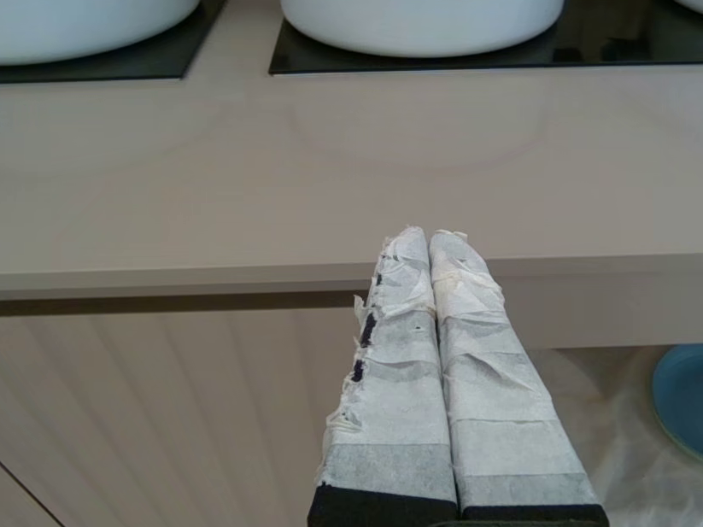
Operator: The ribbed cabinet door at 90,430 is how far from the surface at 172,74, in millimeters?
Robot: 330 millimeters
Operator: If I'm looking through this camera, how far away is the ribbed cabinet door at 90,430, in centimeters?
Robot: 45.0 centimeters
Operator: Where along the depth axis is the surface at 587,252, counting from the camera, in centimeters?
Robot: 33.4 centimeters
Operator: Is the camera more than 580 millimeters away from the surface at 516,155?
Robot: No
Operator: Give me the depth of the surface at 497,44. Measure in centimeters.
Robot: 54.2 centimeters
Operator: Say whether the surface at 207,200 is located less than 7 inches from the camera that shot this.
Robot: No
